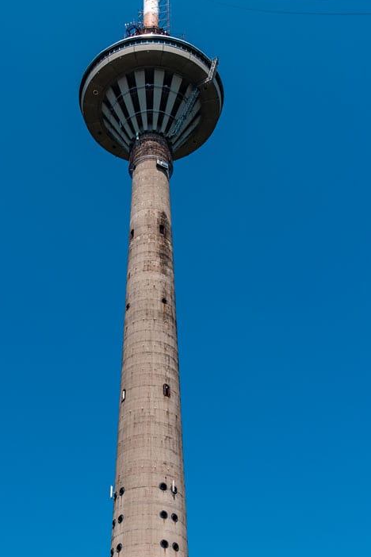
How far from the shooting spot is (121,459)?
69.3 m

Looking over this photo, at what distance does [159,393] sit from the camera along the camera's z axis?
71.8m

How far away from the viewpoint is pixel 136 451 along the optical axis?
224 ft

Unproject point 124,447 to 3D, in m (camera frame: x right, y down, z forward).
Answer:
(-5.29, 14.57, 69.71)

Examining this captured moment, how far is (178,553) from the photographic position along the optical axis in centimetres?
6457

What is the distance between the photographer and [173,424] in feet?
233

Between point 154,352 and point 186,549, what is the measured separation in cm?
1770

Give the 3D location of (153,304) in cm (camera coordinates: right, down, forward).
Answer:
(-301, 259, 7661)

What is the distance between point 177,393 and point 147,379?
3397mm

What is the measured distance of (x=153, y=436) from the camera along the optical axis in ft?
227

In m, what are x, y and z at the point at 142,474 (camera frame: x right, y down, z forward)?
(-3.57, 16.25, 66.90)

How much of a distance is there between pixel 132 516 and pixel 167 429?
8.50 meters

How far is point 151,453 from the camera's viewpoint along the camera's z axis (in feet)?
223

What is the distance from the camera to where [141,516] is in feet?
212
